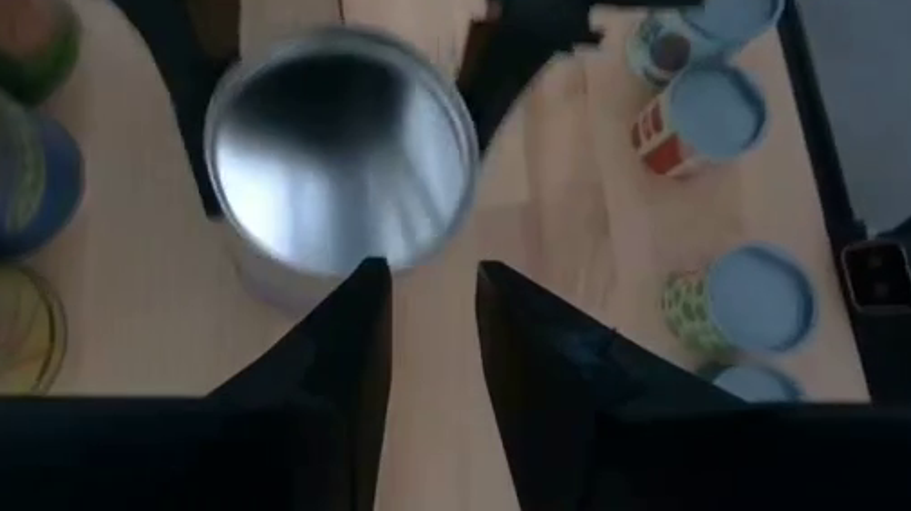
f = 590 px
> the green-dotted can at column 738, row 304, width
6 cm.
